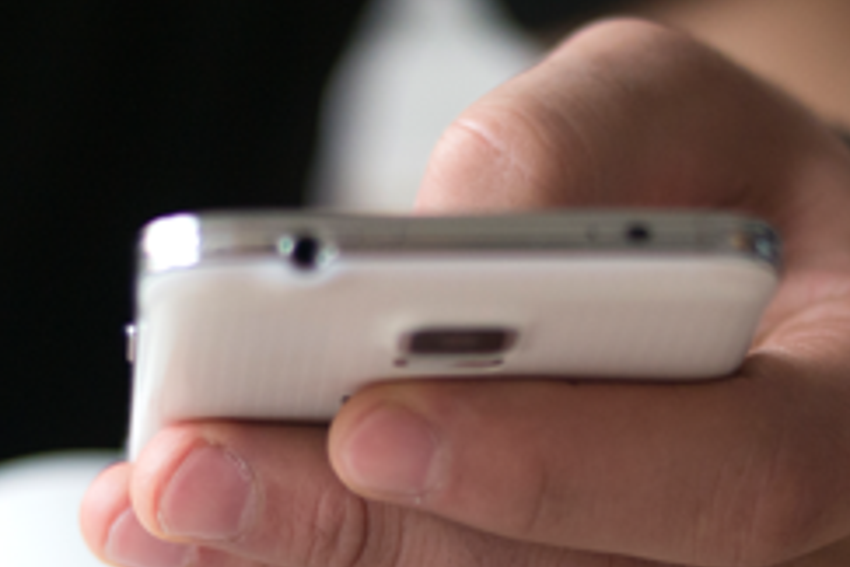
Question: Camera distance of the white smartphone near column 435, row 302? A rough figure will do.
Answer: 17 cm

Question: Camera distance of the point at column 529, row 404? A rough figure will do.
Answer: 19 cm

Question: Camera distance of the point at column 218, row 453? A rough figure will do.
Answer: 20 cm

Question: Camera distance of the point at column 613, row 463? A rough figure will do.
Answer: 20 cm

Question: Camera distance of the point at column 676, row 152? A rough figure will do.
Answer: 24 cm

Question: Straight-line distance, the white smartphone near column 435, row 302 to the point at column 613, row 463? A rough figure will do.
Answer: 4 cm

